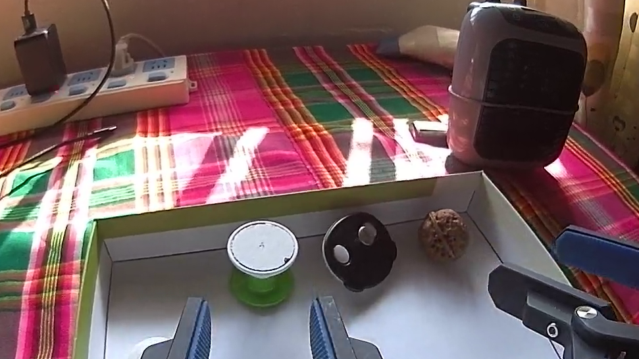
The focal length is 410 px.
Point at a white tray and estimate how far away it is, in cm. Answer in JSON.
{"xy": [436, 327], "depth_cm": 19.1}
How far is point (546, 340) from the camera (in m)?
0.175
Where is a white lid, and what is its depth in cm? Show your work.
Location: (260, 250)
Endpoints: (227, 249), (297, 249)
Size in the image = 297 − 227 = 70 px
Physical size ≈ 3.4 cm
Distance = focal length × physical size ÷ size in the image = 410 × 3.4 ÷ 70 = 19.9 cm
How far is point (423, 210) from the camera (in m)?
0.244
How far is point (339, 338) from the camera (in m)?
0.096
